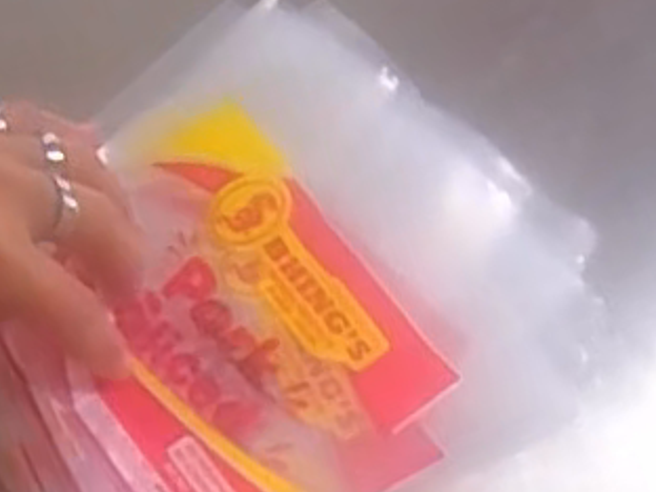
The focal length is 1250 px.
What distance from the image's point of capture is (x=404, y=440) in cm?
41.3

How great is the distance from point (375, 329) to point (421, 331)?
0.02m

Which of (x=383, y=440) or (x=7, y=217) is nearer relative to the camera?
(x=7, y=217)

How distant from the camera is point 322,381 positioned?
1.379 ft

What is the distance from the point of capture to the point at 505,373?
43.2cm

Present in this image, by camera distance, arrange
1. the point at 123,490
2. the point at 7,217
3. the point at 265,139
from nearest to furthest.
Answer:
1. the point at 7,217
2. the point at 123,490
3. the point at 265,139

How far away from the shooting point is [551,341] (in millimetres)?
437

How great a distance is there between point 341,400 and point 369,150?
3.67 inches

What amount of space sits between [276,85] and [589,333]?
142mm

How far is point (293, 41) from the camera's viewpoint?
46.7 centimetres

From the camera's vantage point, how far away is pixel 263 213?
1.425ft

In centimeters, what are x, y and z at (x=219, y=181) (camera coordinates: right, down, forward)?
(-3.8, -2.3, 44.2)

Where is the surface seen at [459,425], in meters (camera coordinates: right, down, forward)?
(0.044, 0.060, 0.421)

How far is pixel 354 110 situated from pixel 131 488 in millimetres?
158

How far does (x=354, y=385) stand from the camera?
420 millimetres

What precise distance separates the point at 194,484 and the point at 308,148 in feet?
0.43

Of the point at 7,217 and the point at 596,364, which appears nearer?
the point at 7,217

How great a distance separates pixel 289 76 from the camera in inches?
18.26

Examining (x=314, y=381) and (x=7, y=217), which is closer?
(x=7, y=217)

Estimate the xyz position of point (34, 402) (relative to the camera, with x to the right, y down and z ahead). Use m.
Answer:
(-0.095, 0.051, 0.398)

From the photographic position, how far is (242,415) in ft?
1.36

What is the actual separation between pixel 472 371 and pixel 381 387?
0.03 meters

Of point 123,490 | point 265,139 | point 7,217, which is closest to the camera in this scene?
point 7,217
